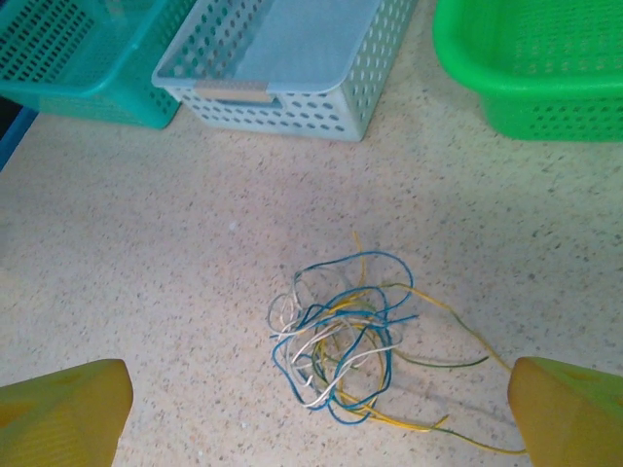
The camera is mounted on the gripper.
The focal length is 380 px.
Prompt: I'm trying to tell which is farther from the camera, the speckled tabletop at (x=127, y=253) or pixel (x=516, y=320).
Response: the speckled tabletop at (x=127, y=253)

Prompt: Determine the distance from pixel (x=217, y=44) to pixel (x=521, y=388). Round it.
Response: 0.45 meters

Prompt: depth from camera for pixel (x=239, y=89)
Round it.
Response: 0.31 meters

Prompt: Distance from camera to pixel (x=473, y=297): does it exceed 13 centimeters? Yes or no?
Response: yes

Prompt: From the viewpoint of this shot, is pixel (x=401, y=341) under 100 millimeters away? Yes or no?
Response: no

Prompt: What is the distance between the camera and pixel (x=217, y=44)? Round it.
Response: 0.42 meters

